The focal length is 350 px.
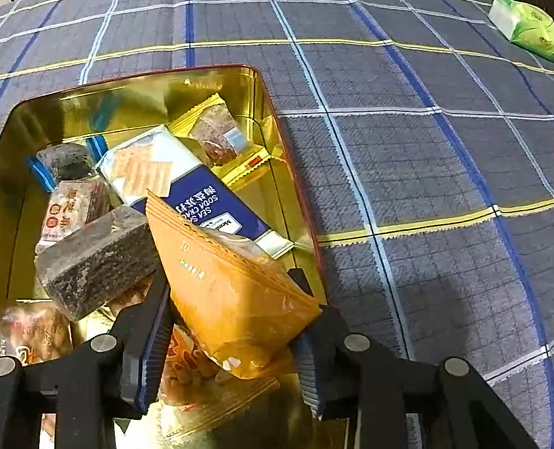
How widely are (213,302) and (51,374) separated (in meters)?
0.05

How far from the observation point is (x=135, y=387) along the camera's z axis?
6.5 centimetres

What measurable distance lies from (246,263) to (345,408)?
43mm

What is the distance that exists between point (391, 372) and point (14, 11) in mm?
645

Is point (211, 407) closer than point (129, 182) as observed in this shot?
Yes

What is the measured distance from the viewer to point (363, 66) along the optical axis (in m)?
0.30

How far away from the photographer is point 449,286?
0.20 m

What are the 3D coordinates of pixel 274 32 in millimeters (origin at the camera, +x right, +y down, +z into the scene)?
(2, -199, 321)

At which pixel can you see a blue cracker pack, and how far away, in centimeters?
(188,184), 19.2 centimeters

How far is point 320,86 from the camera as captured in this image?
0.914 ft

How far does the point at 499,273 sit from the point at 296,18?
12.92 inches

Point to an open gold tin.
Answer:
(143, 83)

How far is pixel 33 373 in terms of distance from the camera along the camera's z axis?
0.208 feet

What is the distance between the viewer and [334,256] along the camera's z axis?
20.2 cm

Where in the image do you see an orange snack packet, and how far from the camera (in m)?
(216, 258), 0.084 m

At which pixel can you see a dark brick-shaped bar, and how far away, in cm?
(98, 263), 14.1 cm

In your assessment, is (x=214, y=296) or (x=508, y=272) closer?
(x=214, y=296)

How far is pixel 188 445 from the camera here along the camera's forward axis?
14.2 cm

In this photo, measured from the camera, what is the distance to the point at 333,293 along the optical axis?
190 millimetres

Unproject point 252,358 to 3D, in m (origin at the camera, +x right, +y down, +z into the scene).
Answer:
(-0.006, 0.035, 0.086)

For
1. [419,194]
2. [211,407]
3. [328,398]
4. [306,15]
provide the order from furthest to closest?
1. [306,15]
2. [419,194]
3. [211,407]
4. [328,398]
